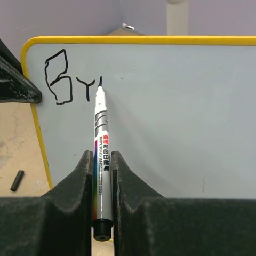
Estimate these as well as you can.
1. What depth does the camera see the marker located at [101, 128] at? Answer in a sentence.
The camera is 0.157 m from the marker located at [101, 128].
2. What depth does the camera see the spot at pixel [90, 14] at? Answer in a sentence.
The camera is 0.741 m from the spot at pixel [90, 14].
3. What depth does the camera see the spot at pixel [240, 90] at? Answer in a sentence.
The camera is 0.191 m from the spot at pixel [240, 90].
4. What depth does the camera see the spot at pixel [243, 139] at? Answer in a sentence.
The camera is 0.208 m from the spot at pixel [243, 139].
